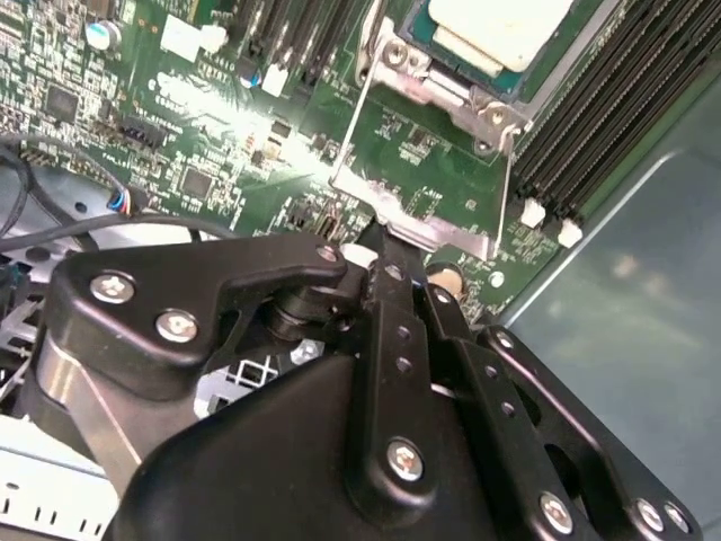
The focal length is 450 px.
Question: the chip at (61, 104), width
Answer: Approximately 1.2 cm.

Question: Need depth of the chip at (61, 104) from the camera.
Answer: Approximately 17.6 cm.

